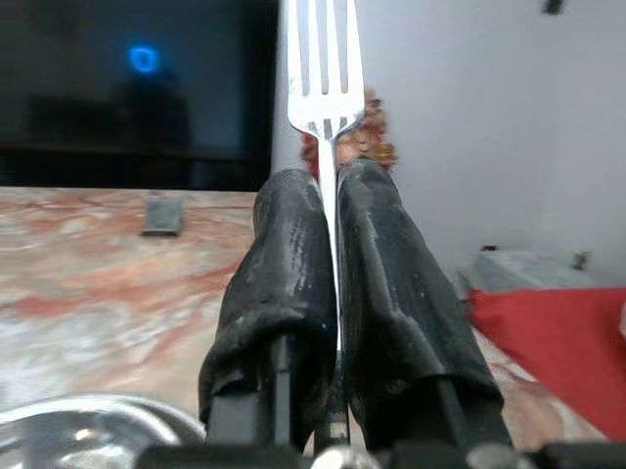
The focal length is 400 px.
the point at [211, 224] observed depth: 0.692 m.
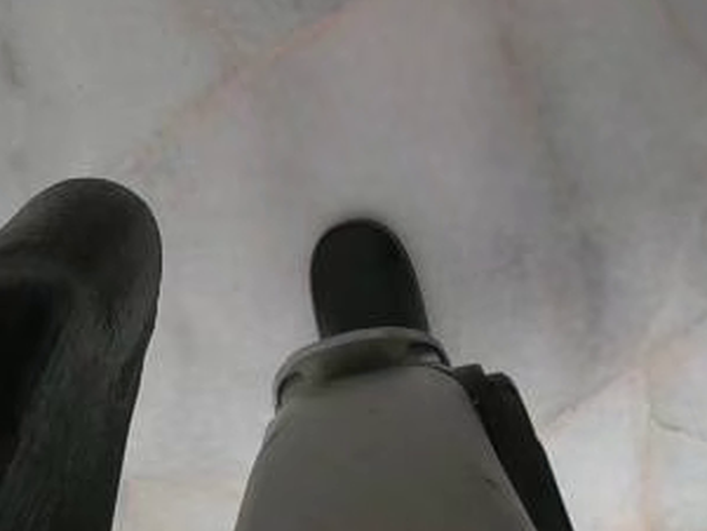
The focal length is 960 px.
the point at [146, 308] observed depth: 0.101 m.
